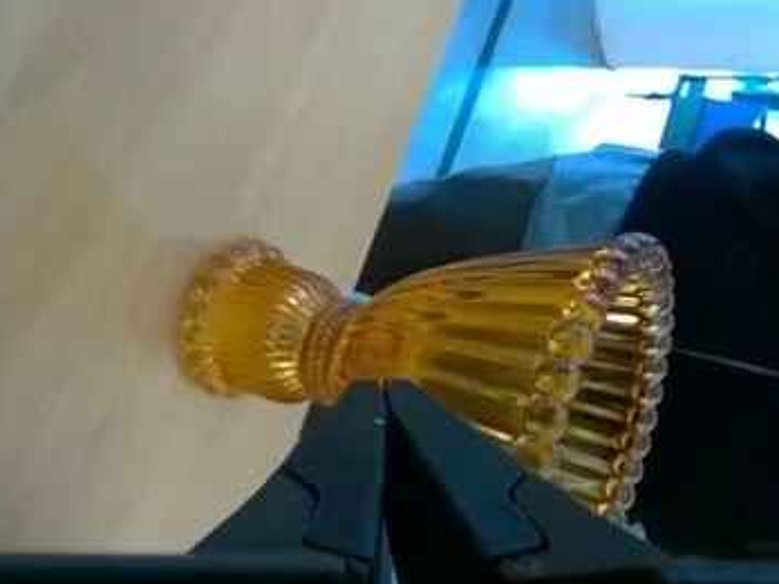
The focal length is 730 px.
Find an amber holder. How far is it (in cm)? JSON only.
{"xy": [529, 332], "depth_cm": 12.6}
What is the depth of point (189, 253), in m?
0.16
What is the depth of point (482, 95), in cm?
238.1
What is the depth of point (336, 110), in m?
0.19
